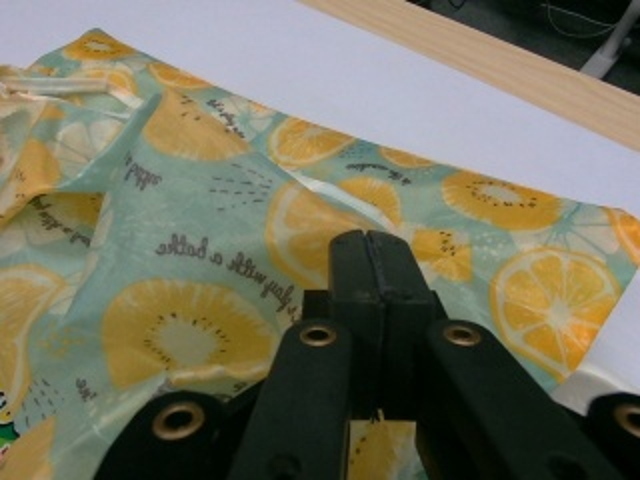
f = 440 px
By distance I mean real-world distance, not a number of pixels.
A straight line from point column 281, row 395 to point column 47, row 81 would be 10.0 in long.
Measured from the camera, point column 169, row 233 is 4.6 in away.
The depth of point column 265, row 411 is 2.2 in.
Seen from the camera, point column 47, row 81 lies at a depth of 9.4 in.
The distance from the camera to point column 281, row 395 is 2.3 in.
